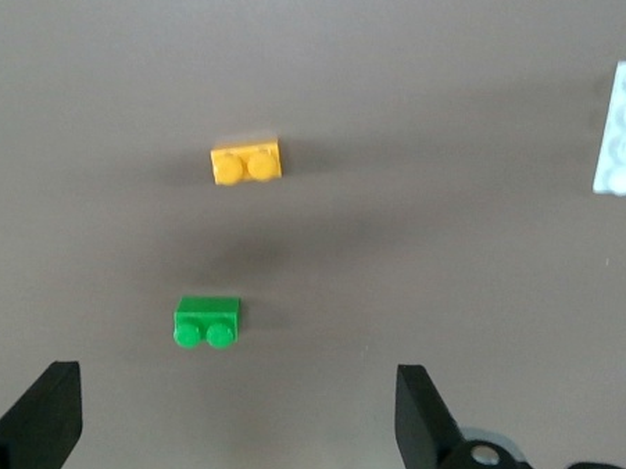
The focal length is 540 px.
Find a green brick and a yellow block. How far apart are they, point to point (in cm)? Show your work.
Green brick: at (204, 319), depth ≈ 53.9 cm
Yellow block: at (253, 161), depth ≈ 49.3 cm
Offset across the image ≈ 16.5 cm
Depth offset = 53.9 - 49.3 = 4.6 cm
Straight-line distance = √(offset across the image² + depth offset²) = √(16.5² + 4.6²) = 17.1 cm
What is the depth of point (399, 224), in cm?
55.2
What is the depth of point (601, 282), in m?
0.568
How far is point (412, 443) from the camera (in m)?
0.130
